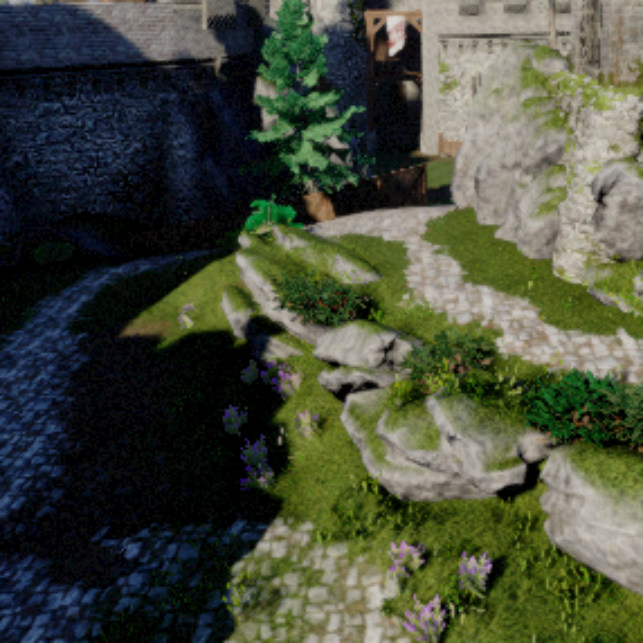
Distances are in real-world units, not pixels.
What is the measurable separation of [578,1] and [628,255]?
30.1 feet

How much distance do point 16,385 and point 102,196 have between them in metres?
13.7

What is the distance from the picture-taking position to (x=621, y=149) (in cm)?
1817

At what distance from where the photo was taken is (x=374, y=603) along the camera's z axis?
13.1 m

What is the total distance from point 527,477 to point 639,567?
2753 mm

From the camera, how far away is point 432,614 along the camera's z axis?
1214 centimetres

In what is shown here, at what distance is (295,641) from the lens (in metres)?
12.7

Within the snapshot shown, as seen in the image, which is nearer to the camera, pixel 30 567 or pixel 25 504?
pixel 30 567

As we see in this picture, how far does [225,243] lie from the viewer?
2738 centimetres

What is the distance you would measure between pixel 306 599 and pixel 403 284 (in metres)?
9.61

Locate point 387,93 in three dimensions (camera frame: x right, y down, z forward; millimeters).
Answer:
(5178, -17828, 53142)

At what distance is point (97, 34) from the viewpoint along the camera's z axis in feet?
97.2

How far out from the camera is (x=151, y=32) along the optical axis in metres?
30.4

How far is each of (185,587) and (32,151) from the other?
2316 centimetres

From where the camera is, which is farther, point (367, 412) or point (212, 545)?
point (367, 412)

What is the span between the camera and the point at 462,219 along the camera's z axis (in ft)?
84.1

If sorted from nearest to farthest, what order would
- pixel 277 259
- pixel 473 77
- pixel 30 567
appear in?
pixel 30 567
pixel 277 259
pixel 473 77

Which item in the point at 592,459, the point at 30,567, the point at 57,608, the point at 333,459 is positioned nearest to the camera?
the point at 592,459

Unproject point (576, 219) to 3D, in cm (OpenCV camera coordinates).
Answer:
(702, -288, 1906)

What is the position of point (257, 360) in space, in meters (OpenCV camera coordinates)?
(-1.74, 0.90, 21.13)

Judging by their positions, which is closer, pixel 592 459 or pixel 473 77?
pixel 592 459

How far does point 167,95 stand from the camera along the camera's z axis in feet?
106

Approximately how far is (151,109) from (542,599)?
26898 millimetres
